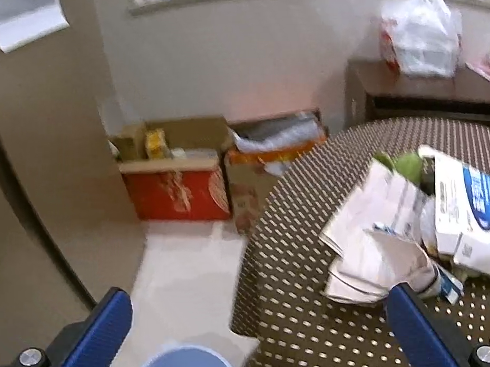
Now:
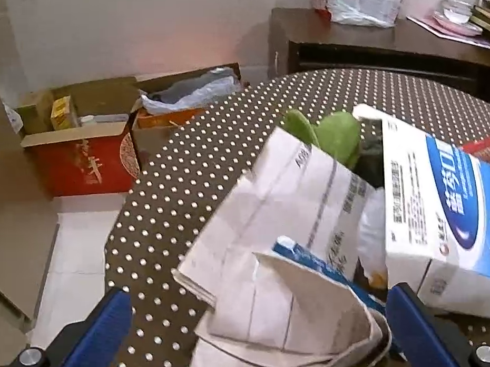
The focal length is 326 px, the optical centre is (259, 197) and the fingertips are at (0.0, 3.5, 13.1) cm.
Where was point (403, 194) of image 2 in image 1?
[446, 199]
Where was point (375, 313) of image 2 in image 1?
[430, 260]
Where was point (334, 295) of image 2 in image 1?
[409, 250]
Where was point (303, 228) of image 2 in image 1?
[389, 218]
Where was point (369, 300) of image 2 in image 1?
[428, 256]
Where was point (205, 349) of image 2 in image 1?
[334, 280]
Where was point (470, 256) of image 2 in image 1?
[488, 235]
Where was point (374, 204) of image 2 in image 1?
[429, 204]
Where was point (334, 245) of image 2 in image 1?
[407, 229]
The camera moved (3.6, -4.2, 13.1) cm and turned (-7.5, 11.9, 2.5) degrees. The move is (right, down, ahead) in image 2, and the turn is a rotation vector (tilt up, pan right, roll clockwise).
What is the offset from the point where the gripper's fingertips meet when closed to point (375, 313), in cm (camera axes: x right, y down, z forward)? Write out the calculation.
Match in image 1: (430, 260)
Lens distortion: large, but it mostly cancels out here
Without the rotation = (430, 260) rotated by (7.5, -11.9, -2.5) degrees = (351, 208)
Shift in y = 208 - 313 = -105 px
Pixels from centre = 208 - 197 = 11 px
Depth = (focal length * move down - pixels from centre * move ahead) / shift = (326 * (-4.2) - 11 * 13.1) / (-105) = (-1369.2 - 144.1) / (-105) = -1513.3 / (-105) = 14.4 cm
Right of the camera ~ 5.6 cm
Down from the camera ~ 5.6 cm
From the fingertips = (right, down, depth) - fingertips = (5.6, 5.6, 14.4) - (0.0, 3.5, 13.1) = (5.6, 2.1, 1.3) cm
Between the fingers? no
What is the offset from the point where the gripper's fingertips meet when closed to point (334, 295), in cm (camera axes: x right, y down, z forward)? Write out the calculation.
Match in image 1: (409, 250)
Lens distortion: large, but it mostly cancels out here
Without the rotation = (409, 250) rotated by (7.5, -11.9, -2.5) degrees = (333, 200)
Shift in y = 200 - 295 = -95 px
Pixels from centre = 200 - 197 = 3 px
Depth = (focal length * move down - pixels from centre * move ahead) / shift = (326 * (-4.2) - 3 * 13.1) / (-95) = (-1369.2 - 39.3) / (-95) = -1408.5 / (-95) = 14.8 cm
Right of the camera ~ 3.6 cm
Down from the camera ~ 4.7 cm
From the fingertips = (right, down, depth) - fingertips = (3.6, 4.7, 14.8) - (0.0, 3.5, 13.1) = (3.6, 1.2, 1.7) cm
Between the fingers? maybe
